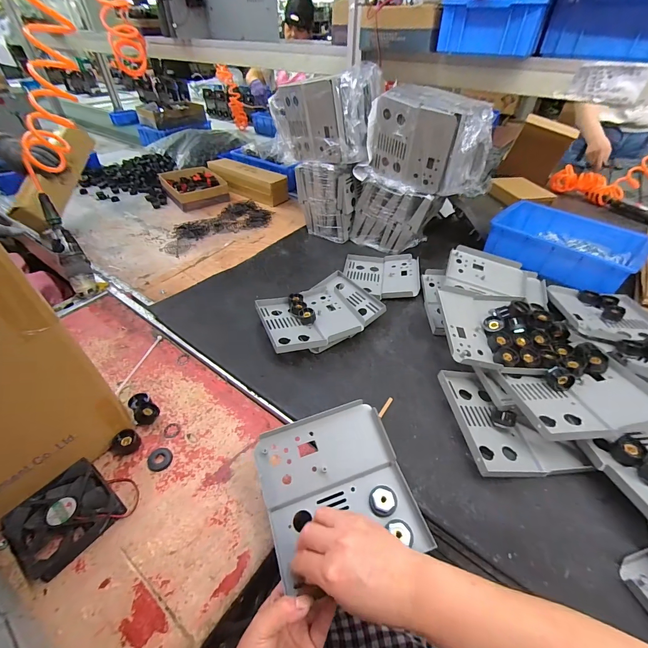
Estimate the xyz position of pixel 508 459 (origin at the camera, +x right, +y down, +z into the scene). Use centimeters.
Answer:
(24.1, 17.7, 42.2)

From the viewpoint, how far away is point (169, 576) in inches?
14.21

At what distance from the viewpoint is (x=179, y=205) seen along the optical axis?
1.023 m

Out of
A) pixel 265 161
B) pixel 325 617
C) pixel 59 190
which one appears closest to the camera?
pixel 325 617

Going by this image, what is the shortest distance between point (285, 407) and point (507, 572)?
329 millimetres

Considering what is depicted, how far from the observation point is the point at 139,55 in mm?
1089

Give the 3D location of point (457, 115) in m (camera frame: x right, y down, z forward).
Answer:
(0.242, -0.378, 0.587)

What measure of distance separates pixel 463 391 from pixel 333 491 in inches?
9.81

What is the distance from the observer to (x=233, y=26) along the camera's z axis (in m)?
1.138

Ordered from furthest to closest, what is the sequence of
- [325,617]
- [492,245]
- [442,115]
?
[492,245] → [442,115] → [325,617]

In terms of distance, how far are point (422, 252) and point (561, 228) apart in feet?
1.196

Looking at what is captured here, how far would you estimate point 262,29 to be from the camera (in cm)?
111.5

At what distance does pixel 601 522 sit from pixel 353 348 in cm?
38.8

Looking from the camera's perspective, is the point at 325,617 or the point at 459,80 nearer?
the point at 325,617

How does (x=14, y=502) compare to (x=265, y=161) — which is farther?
(x=265, y=161)

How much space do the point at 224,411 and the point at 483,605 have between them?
386 mm

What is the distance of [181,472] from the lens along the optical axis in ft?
1.443

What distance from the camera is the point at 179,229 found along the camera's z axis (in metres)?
0.915

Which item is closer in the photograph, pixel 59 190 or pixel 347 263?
pixel 347 263

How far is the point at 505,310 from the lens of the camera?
1.759 feet

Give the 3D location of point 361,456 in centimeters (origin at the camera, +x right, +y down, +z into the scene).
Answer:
(4.6, 16.3, 39.7)

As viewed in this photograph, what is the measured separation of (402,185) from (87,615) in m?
0.845

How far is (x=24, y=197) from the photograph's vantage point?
32.60 inches
